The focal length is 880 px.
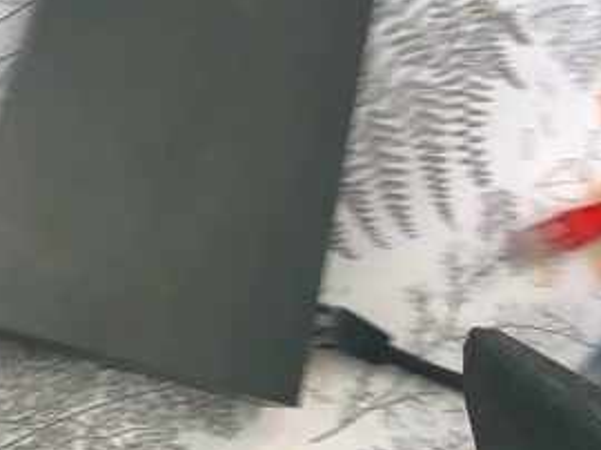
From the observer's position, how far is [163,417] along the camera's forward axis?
251mm

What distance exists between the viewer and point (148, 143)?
23.6 cm

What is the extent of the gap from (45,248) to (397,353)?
12.2 centimetres

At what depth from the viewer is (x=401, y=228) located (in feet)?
0.995

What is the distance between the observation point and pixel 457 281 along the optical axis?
31.1 cm

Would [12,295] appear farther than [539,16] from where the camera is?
No

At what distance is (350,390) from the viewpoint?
0.282m

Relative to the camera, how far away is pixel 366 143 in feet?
0.990

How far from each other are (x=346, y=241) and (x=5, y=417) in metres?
0.122

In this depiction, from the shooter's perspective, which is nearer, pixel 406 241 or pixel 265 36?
pixel 265 36

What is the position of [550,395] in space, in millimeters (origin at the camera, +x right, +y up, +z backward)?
(31, -21, -112)

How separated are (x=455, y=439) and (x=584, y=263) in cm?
9.1

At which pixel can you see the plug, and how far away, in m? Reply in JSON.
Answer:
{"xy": [352, 333], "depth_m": 0.271}

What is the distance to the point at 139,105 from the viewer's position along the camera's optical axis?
9.31 inches

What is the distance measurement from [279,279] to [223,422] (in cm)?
4.8

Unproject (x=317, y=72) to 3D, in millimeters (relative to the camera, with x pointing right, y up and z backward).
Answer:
(5, 46, -268)

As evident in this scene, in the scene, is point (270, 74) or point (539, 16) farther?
point (539, 16)

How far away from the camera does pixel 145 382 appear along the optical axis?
250 millimetres
